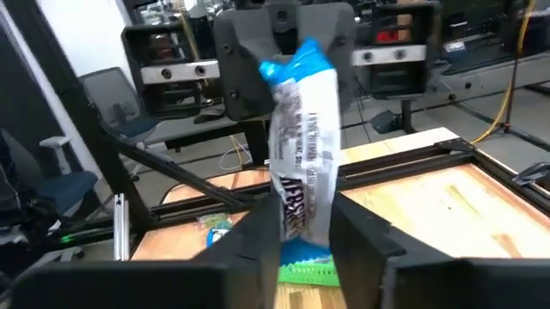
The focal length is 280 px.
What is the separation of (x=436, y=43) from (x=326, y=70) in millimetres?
112

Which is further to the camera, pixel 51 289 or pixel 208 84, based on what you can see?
pixel 208 84

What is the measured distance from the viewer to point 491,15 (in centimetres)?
183.0

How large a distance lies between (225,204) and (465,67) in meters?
3.594

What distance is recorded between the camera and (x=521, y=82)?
2972 millimetres

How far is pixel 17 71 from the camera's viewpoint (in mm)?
1869

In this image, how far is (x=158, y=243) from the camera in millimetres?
579

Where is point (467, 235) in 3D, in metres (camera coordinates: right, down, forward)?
(0.287, 0.125, 0.424)

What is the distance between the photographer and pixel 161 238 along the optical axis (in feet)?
1.943

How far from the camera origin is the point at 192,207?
0.657m

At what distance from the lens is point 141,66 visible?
166 mm

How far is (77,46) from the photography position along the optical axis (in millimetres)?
2845

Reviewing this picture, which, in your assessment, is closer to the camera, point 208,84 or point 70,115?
point 208,84

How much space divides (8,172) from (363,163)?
2.370 feet

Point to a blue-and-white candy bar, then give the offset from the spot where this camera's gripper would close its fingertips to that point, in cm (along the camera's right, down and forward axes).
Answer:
(300,163), offset (-0.4, -1.5, -1.1)

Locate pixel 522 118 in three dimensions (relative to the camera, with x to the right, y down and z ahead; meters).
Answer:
(2.012, -0.302, 2.297)

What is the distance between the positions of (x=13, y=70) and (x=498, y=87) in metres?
4.280

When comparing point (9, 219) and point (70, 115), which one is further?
point (9, 219)
